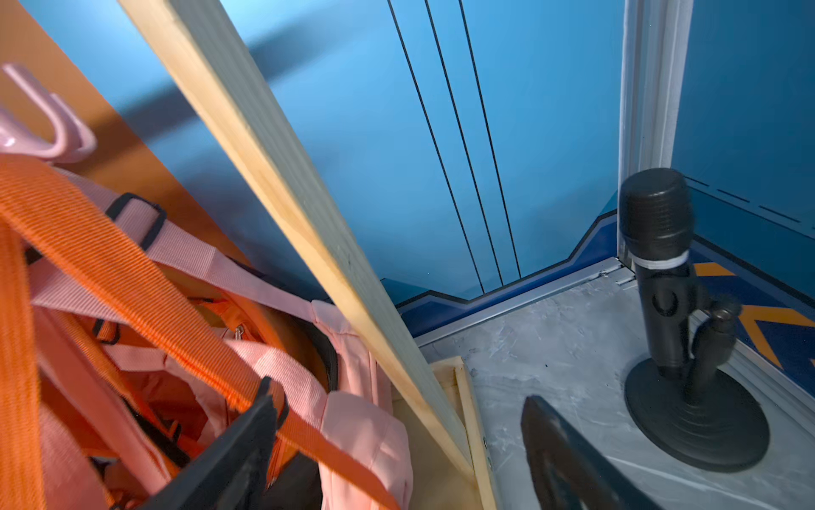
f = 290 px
Need to move the gripper toward the pink strap located at 66,367 — which way sideways should it go?
left
Which 3D move takes the orange strap located at 77,236 to the pink strap located at 66,367, stated as camera left/right, up/down and forward/back distances? Report lengths in cm. Use signs: + is right and down and forward.
[-7.2, +7.2, +5.8]
